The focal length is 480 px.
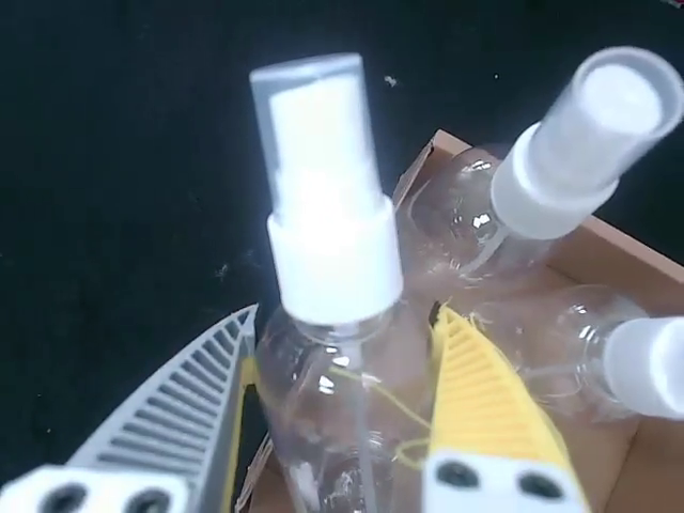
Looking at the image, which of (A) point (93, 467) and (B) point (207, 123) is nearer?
(A) point (93, 467)

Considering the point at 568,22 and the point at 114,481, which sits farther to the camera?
the point at 568,22

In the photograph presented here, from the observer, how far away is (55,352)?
210 mm

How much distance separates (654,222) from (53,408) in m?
0.277

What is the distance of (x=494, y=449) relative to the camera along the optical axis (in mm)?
82

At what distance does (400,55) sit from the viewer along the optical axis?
0.226 metres

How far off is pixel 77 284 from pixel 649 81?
214mm

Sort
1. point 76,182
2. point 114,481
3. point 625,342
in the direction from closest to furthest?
point 114,481
point 625,342
point 76,182

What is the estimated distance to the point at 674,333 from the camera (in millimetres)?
101

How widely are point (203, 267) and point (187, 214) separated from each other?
0.025 metres

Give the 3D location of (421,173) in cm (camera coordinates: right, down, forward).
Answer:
(3.4, -2.8, 17.7)

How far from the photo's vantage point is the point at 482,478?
7.3cm

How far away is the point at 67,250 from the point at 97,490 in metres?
0.169

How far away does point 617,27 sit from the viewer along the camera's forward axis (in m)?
0.231

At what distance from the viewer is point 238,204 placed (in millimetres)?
218

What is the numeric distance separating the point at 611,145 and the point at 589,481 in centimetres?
18.9

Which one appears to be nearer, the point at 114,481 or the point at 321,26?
the point at 114,481

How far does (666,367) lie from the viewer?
0.098 metres

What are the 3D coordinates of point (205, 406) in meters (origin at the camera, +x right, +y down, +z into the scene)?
(-0.024, 0.030, 0.093)

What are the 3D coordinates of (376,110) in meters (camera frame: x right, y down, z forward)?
(0.022, -0.064, 0.223)

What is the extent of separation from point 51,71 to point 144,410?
0.194m

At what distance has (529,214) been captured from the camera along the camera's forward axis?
0.105 m

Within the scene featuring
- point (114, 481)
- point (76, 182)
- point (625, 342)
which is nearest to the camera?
point (114, 481)
